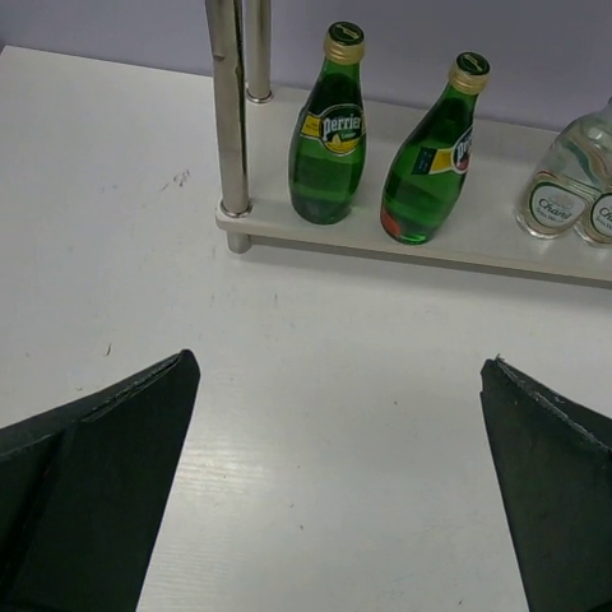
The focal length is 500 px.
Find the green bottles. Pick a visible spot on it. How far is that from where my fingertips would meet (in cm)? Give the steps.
Where the fingertips would meet: at (337, 368), depth ~ 14.9 cm
Green bottles: at (327, 135), depth ~ 39.9 cm
Forward = object depth - fingertip depth = 39.9 - 14.9 = 25.0 cm
Right of the fingertips ~ -1.9 cm
Down from the fingertips ~ -15.6 cm
Distance = sqrt(forward**2 + right**2 + down**2) = sqrt(25.0**2 + (-1.9)**2 + (-15.6)**2) = 29.5 cm
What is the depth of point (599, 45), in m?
0.593
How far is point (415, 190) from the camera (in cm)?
43.1
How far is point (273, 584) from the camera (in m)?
0.405
